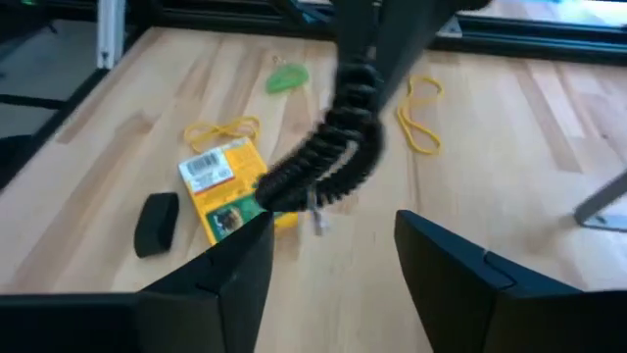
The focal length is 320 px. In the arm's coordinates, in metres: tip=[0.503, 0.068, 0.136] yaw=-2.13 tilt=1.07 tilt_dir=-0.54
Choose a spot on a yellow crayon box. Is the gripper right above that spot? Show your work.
Yellow crayon box: at (220, 191)
Spot straight below the gripper: (342, 229)
Error right in the image ≈ -0.092 m
Error up in the image ≈ 0.112 m
Image right, in the arm's axes = (cos(yaw), sin(yaw)) = (cos(-2.13), sin(-2.13)) = (-0.531, -0.848)
Image up, in the arm's axes = (-sin(yaw), cos(yaw)) = (0.848, -0.531)
Move = error right × image right + error up × image up = -0.092 × (-0.531, -0.848) + 0.112 × (0.848, -0.531) = (0.144, 0.019) m
New position = tip + move = (0.503, 0.068) + (0.144, 0.019) = (0.647, 0.087) m
Distance to move = √(0.144² + 0.019²) = 0.145 m
Lined up (within 0.02 m)? 0.145 ≥ 0.02, so no
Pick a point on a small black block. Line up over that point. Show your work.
Small black block: at (158, 221)
Spot straight below the gripper: (342, 229)
Error right in the image ≈ -0.132 m
Error up in the image ≈ 0.075 m
Image right, in the arm's axes = (cos(yaw), sin(yaw)) = (cos(-2.13), sin(-2.13)) = (-0.531, -0.848)
Image up, in the arm's axes = (-sin(yaw), cos(yaw)) = (0.848, -0.531)
Move = error right × image right + error up × image up = -0.132 × (-0.531, -0.848) + 0.075 × (0.848, -0.531) = (0.134, 0.072) m
New position = tip + move = (0.503, 0.068) + (0.134, 0.072) = (0.637, 0.140) m
Distance to move = √(0.134² + 0.072²) = 0.152 m
Lined up before moving (within 0.02 m)? 0.152 ≥ 0.02, so no
